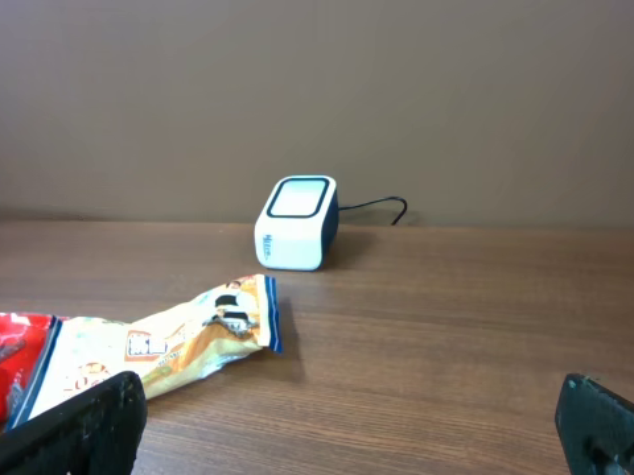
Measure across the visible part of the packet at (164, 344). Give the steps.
Actual size ~ 20.6 cm
Edge pixels: (35, 376), (277, 318)
Size in the image = sqrt((277 - 35)**2 + (376 - 318)**2) = 249 px
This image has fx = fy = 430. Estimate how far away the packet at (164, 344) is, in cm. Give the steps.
Depth = focal length * actual size / size in the image = 430 * 20.6 / 249 = 35.6 cm
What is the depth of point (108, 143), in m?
0.718
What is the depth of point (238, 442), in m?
0.310
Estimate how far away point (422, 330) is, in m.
0.409
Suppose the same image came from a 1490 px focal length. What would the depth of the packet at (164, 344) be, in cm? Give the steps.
Depth = focal length * actual size / size in the image = 1490 * 20.6 / 249 = 123.3 cm
